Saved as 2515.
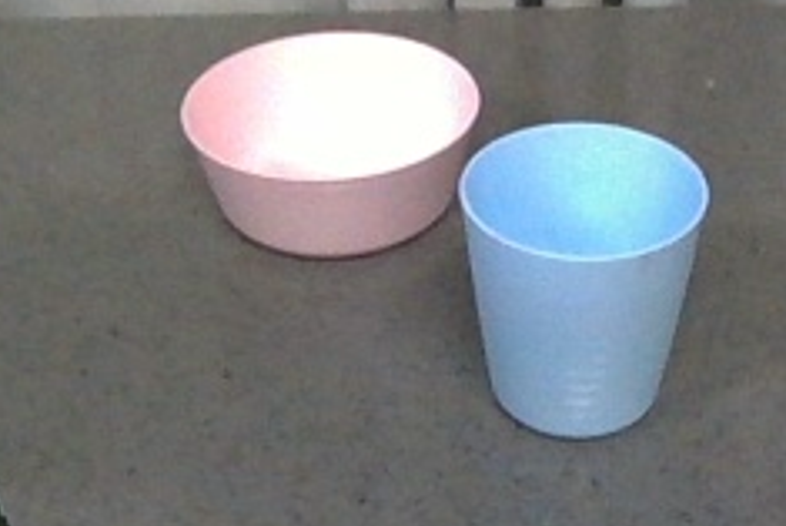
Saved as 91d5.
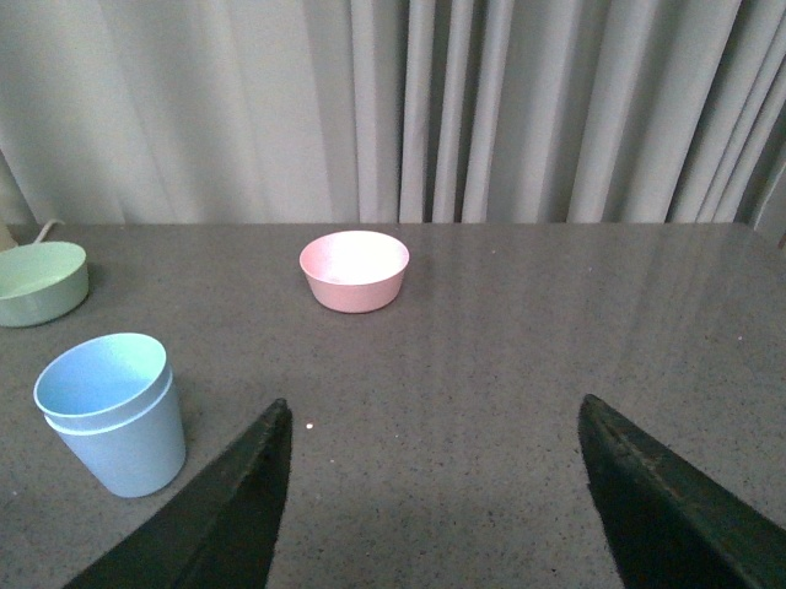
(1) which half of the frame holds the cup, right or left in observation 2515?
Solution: right
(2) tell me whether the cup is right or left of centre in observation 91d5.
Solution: left
